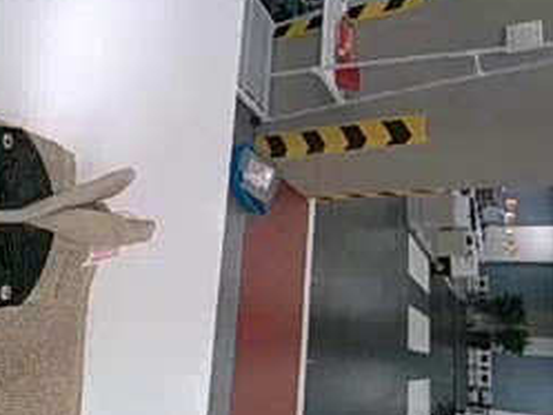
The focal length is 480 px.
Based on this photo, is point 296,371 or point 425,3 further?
point 296,371

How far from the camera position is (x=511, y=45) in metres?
2.011

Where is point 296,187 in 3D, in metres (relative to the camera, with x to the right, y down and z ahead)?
(0.105, -0.115, 2.847)

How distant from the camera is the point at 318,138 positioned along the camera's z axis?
2.281 metres

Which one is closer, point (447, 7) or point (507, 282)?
point (447, 7)

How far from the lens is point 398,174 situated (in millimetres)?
2544

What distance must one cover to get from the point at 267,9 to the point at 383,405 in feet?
12.524

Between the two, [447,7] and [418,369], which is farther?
[418,369]

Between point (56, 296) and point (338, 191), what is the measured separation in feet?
8.628

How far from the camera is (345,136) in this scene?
2232 mm

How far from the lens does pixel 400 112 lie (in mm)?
2127

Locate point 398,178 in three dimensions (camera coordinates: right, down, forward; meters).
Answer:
(0.619, -0.148, 2.591)

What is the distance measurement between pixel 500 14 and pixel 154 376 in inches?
85.90

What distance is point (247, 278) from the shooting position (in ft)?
7.842

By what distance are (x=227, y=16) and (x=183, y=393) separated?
395 mm

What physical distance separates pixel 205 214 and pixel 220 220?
2.8cm

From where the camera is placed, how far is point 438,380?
827.3 centimetres

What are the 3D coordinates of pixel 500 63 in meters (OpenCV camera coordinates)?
(0.877, -0.572, 2.033)

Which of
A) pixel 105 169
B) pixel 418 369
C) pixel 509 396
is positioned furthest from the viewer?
pixel 509 396

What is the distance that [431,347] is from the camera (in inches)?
308.34

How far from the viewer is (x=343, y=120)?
2.221 meters

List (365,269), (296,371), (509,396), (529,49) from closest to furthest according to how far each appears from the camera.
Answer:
(529,49) < (296,371) < (365,269) < (509,396)

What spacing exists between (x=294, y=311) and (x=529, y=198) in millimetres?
12146
